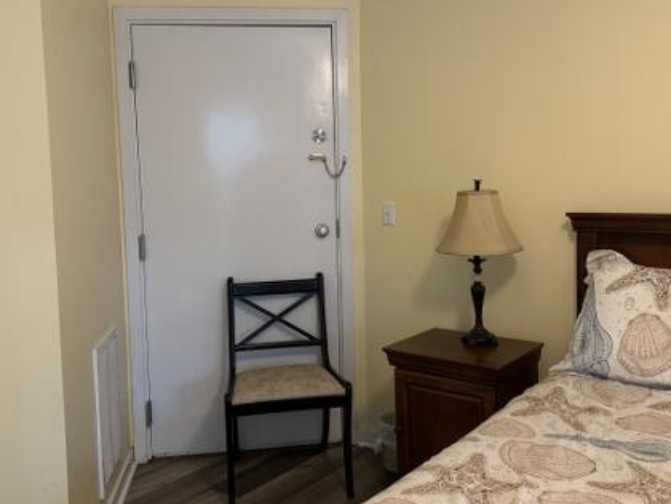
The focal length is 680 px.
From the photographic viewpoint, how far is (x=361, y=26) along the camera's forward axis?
3.23 metres

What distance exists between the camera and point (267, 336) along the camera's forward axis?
3318mm

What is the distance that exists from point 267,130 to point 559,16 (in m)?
1.40

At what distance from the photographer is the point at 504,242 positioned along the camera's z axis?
2.62 meters

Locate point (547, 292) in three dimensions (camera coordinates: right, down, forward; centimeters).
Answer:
(87, 16, 278)

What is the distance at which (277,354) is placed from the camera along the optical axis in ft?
11.0

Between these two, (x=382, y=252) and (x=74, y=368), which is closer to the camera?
(x=74, y=368)

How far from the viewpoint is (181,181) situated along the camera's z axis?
321cm

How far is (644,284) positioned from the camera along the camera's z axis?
220 cm

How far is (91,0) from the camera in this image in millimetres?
2776

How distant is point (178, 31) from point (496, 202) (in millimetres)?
1663

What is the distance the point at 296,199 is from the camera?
329 centimetres

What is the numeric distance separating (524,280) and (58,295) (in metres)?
1.79

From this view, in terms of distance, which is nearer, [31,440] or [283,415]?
[31,440]

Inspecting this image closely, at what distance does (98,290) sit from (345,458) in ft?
3.96

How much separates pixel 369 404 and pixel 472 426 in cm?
92

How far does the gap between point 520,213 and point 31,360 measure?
6.25 ft

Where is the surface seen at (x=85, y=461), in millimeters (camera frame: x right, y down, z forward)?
(-868, 726, 2430)

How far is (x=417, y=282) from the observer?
10.5ft

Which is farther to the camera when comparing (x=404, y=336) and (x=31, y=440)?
(x=404, y=336)

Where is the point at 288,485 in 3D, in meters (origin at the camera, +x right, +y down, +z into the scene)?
(-0.20, 1.01, 3.01)
